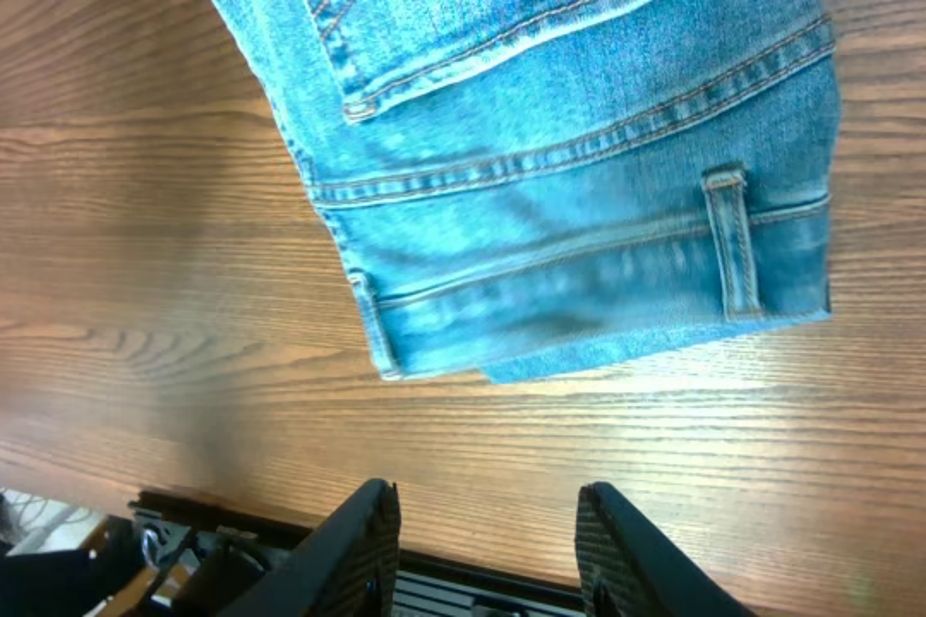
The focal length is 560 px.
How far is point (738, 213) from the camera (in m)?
0.242
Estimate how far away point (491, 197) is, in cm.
27.3
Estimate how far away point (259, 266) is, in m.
0.364
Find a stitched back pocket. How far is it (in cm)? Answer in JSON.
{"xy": [408, 45], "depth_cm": 24.4}
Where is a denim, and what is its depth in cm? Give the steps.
Position in the image: (561, 151)
Endpoints: (307, 191), (827, 191)
Size in pixels = 827 − 307 = 520 px
Real size ≈ 24.7 cm
Depth = focal length × real size / size in pixels = 560 × 24.7 / 520 = 26.6 cm
